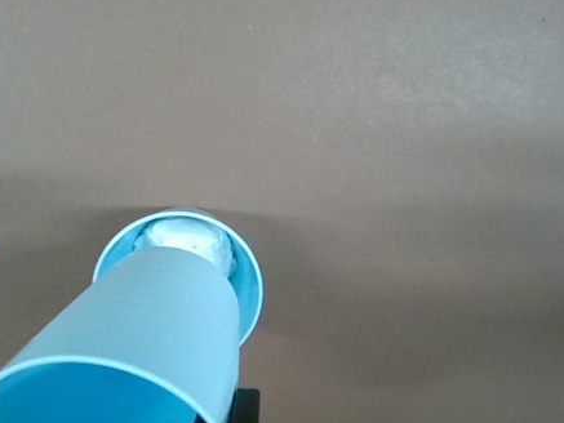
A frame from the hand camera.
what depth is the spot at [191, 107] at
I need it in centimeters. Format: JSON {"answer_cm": 28.7}
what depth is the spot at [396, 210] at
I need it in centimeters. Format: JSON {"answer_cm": 31.6}
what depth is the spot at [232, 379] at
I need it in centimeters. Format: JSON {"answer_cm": 15.1}
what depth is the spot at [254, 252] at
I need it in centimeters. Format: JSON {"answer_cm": 30.6}
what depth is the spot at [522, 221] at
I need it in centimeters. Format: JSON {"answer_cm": 33.0}
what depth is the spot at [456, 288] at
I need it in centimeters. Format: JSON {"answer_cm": 33.1}
